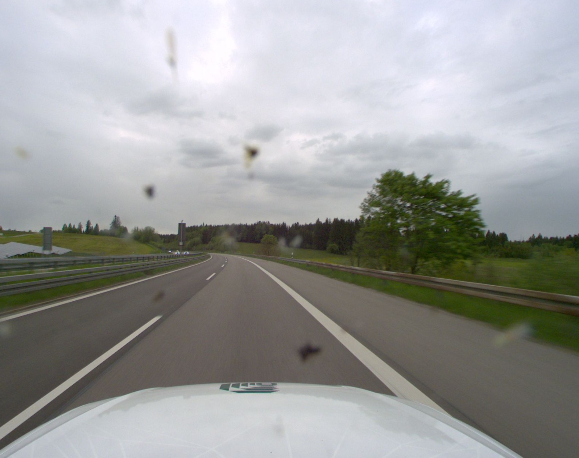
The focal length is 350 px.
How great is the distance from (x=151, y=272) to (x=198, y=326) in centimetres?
1942

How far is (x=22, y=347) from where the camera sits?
210 inches

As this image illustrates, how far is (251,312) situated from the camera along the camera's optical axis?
864 centimetres

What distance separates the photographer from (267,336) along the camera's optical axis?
614cm

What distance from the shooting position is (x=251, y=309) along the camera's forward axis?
9.09 meters

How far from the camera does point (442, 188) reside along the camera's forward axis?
24.0 meters

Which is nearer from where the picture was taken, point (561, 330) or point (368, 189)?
point (561, 330)

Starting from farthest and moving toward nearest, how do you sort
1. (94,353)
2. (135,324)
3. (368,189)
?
(368,189) > (135,324) > (94,353)

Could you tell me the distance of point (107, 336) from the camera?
6.04m

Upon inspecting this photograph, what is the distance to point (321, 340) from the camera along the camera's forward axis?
5.86 meters

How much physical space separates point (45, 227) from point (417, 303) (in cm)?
5151

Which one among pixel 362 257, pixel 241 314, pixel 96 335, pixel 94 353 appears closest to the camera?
pixel 94 353

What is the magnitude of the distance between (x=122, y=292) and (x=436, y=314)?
11041mm

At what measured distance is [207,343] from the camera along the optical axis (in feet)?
18.4

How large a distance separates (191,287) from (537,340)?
11792 millimetres

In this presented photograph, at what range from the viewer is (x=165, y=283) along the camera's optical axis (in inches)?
688

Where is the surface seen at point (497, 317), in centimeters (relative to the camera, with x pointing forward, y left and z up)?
(786, -423, -182)

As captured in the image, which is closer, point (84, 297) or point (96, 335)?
point (96, 335)

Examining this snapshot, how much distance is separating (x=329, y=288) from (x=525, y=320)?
7.39m

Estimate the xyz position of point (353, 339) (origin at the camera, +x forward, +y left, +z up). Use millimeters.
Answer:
(6019, -1036, -1841)

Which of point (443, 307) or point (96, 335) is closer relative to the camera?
point (96, 335)

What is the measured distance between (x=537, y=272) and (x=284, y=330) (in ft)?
46.2

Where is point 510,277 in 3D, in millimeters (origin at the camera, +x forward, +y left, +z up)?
(17002, -9626, -2190)
